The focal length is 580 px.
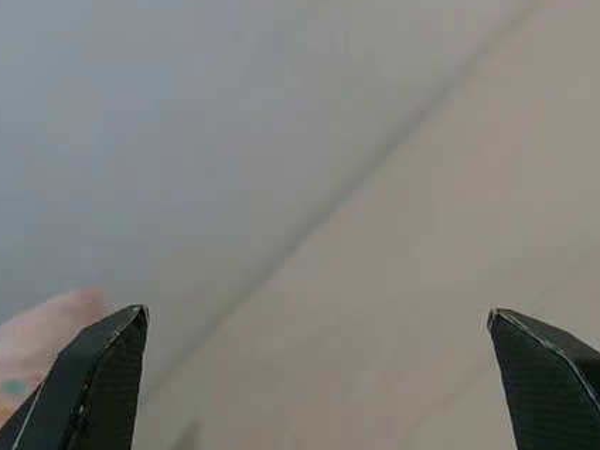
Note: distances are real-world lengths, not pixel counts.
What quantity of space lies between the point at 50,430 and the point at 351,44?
934 mm

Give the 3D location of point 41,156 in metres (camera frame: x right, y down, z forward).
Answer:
(-0.406, -0.107, 0.886)

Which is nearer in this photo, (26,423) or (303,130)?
(26,423)

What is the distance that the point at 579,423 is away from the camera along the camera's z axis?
82 millimetres

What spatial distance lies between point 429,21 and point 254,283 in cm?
51.4

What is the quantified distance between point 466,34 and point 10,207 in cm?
79.5

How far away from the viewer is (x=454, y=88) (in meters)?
0.870

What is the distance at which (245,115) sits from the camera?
0.932m

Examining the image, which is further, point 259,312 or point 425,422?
point 259,312

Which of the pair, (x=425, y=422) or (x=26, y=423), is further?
(x=425, y=422)

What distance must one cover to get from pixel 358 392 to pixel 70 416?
478mm

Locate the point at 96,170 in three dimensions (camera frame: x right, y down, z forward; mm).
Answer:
(-325, -86, 905)

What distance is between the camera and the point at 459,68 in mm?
910

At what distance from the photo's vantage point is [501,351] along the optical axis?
112 mm

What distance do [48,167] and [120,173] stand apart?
0.366 feet

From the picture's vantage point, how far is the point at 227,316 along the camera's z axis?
893 millimetres

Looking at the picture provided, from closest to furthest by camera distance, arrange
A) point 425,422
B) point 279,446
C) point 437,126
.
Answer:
point 425,422, point 279,446, point 437,126

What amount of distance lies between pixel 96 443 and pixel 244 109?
881 millimetres

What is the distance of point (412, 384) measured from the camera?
1.574 ft

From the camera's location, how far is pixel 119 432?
8.8 cm

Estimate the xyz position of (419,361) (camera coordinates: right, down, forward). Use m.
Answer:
(0.103, 0.118, 0.494)

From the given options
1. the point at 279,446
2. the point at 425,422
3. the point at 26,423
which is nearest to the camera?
the point at 26,423

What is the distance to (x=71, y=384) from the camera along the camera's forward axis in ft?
0.254
